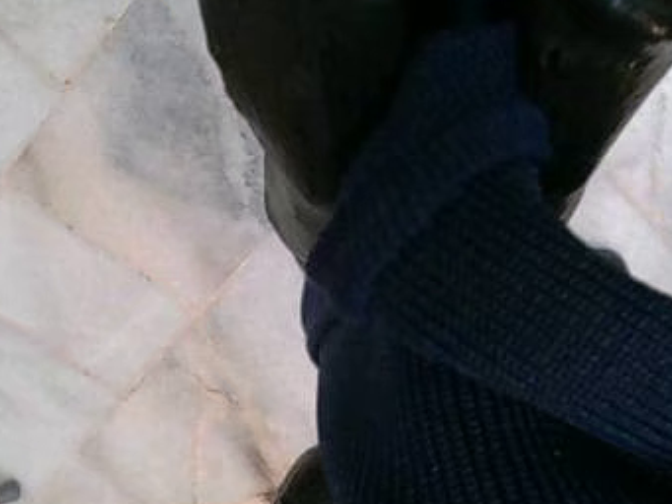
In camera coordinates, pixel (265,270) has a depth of 848 millimeters.
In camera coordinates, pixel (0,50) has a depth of 768 millimeters.
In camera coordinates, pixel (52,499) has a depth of 941 millimeters.
